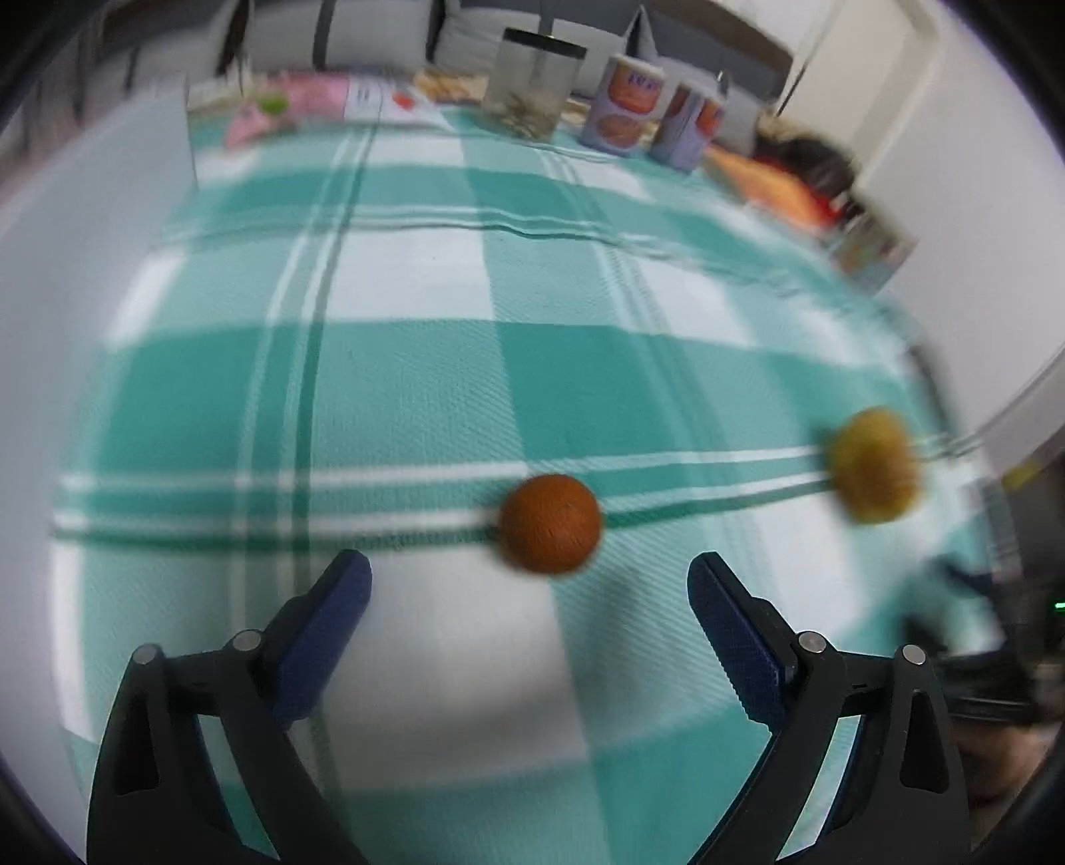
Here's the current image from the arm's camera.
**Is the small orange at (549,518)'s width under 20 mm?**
No.

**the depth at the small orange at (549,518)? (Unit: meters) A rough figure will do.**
From the lens, the small orange at (549,518) is about 0.12 m away.

